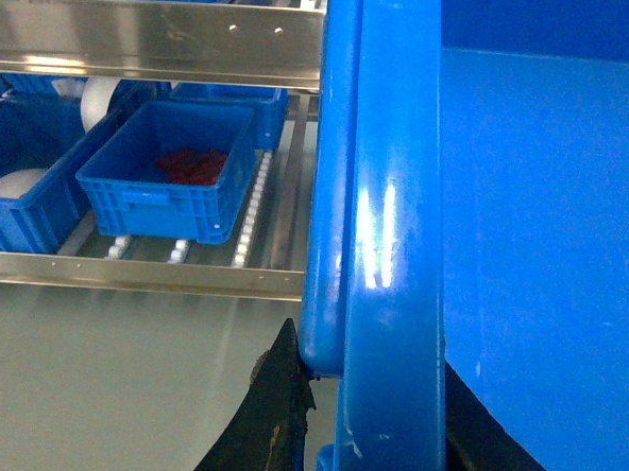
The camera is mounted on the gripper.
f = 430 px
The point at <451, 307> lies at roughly 9 inches from the camera.
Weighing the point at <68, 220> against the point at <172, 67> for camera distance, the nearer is the point at <172, 67>.
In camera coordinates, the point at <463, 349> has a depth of 8 inches.
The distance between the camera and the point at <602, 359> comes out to 9 inches.
